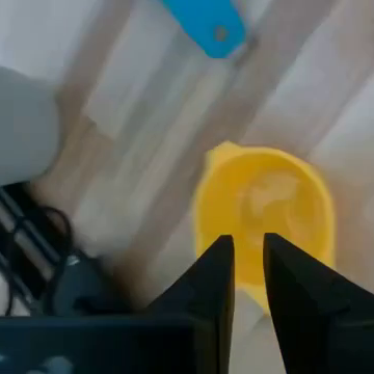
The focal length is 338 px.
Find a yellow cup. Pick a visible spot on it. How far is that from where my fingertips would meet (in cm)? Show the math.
Where the fingertips would meet: pixel (247, 249), depth ≈ 11.0 cm
Yellow cup: pixel (267, 212), depth ≈ 22.1 cm
Ahead = object depth - fingertip depth = 22.1 - 11.0 = 11.1 cm
Right of the fingertips ≈ 2.3 cm
Down from the fingertips ≈ -0.5 cm
Straight-line distance = √(ahead² + right² + down²) = √(11.1² + 2.3² + (-0.5)²) = 11.3 cm
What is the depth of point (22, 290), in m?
0.307
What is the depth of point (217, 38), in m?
0.206
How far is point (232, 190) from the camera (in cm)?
20.9
